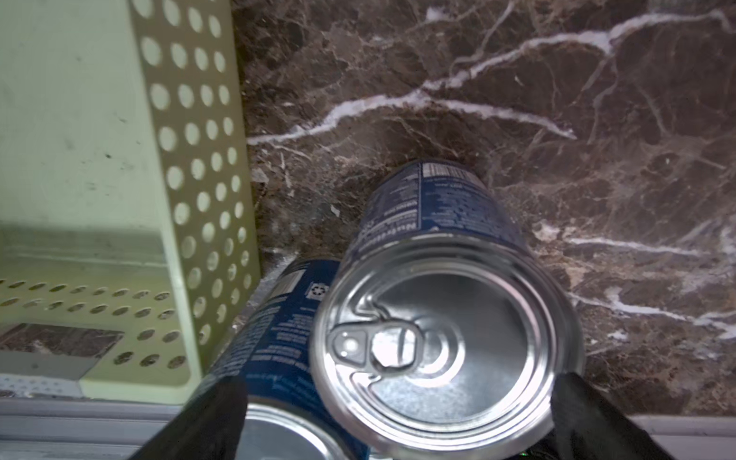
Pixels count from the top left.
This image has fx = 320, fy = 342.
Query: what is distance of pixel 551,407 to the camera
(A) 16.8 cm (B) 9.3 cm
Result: (B) 9.3 cm
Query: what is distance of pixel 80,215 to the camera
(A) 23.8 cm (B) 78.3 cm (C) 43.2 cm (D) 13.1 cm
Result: (A) 23.8 cm
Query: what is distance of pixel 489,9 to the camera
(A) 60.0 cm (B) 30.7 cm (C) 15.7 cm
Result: (C) 15.7 cm
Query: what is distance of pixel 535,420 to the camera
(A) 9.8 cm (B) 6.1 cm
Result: (A) 9.8 cm
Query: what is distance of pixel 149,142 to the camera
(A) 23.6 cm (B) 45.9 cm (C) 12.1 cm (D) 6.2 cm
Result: (C) 12.1 cm
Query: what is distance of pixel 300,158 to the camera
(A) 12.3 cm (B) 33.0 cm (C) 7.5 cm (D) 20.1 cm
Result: (D) 20.1 cm
